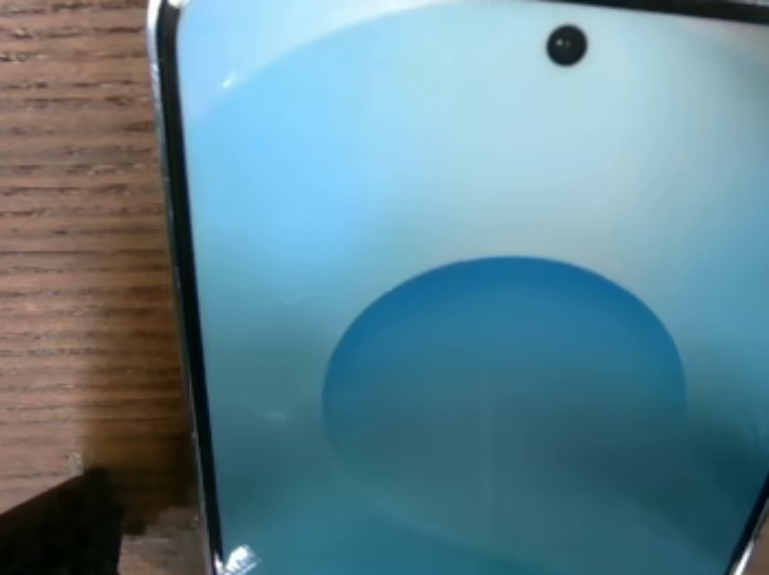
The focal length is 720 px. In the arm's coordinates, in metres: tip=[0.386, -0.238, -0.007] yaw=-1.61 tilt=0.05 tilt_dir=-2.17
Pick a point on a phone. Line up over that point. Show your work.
Phone: pixel (538, 183)
Where the gripper would land: (456, 519)
Error right in the picture ~ 0.007 m
Error up in the picture ~ 0.050 m
Picture right, in the arm's axes = (cos(yaw), sin(yaw)) = (cos(-1.61), sin(-1.61)) = (-0.039, -0.999)
Picture up, in the arm's axes = (-sin(yaw), cos(yaw)) = (0.999, -0.039)
Move = error right * picture right + error up * picture up = 0.007 * (-0.039, -0.999) + 0.050 * (0.999, -0.039) = (0.050, -0.009) m
Goal = tip + move = (0.386, -0.238) + (0.050, -0.009) = (0.436, -0.247) m
Distance to move = sqrt(0.050**2 + (-0.009)**2) = 0.051 m
Lined up before moving (within 0.02 m)? 0.051 >= 0.02, so no
